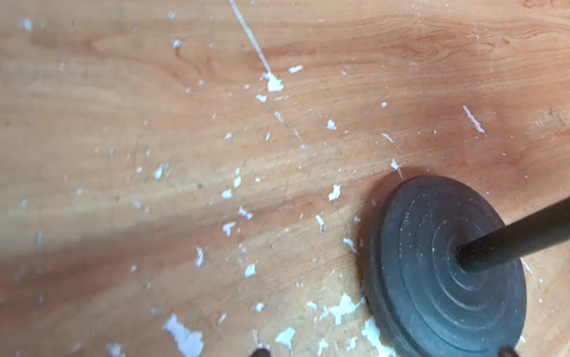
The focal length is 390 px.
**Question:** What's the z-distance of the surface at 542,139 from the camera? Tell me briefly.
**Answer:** The surface at 542,139 is at a depth of 12.9 inches.

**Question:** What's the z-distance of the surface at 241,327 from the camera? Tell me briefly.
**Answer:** The surface at 241,327 is at a depth of 7.8 inches.

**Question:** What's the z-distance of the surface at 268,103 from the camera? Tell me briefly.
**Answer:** The surface at 268,103 is at a depth of 9.7 inches.

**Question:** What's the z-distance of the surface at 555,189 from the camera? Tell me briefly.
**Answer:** The surface at 555,189 is at a depth of 12.1 inches.

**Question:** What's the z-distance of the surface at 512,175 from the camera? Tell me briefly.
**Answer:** The surface at 512,175 is at a depth of 11.7 inches.

